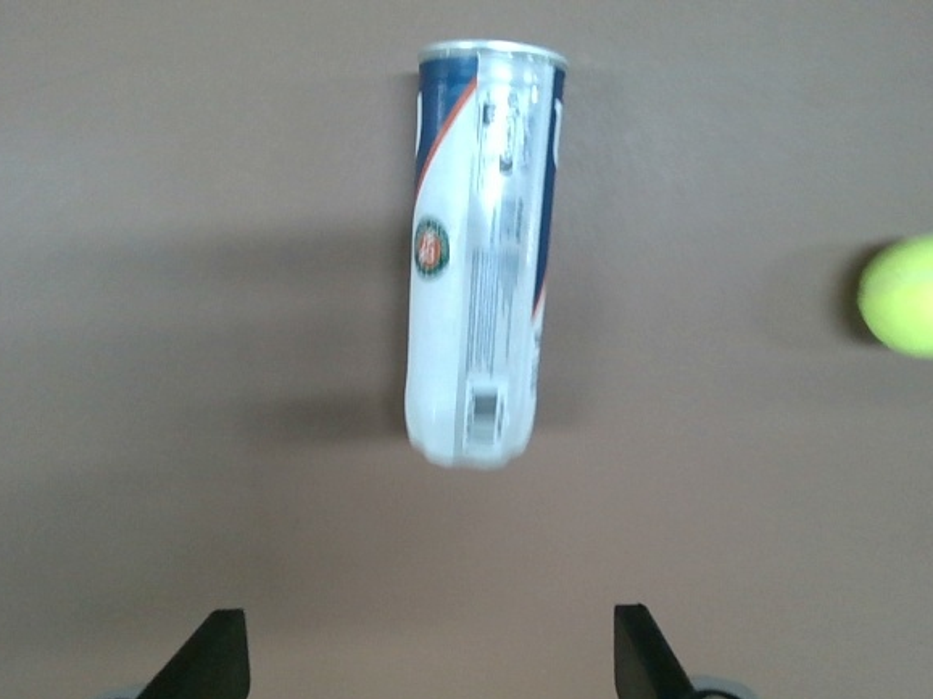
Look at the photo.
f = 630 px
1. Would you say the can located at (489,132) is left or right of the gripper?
right
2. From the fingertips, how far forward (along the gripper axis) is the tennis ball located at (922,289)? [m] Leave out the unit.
0.166
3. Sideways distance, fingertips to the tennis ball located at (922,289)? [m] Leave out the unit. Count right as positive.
+0.246
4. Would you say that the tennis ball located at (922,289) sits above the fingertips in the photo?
yes
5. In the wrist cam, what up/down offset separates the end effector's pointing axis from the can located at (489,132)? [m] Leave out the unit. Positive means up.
+0.161
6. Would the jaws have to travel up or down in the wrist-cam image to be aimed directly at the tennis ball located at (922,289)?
up
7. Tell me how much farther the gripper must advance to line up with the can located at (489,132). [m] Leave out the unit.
0.137
